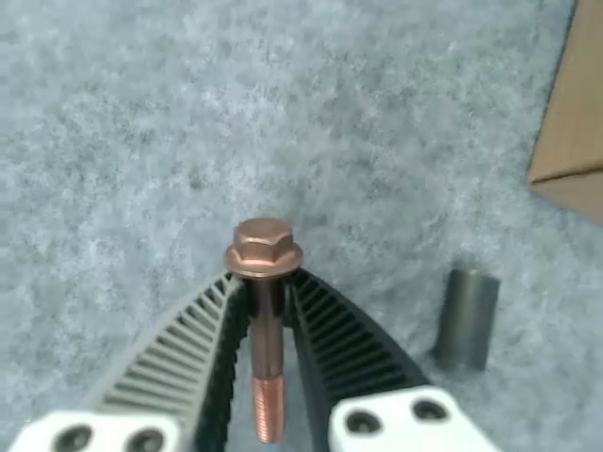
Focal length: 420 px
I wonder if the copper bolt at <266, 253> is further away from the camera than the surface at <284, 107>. no
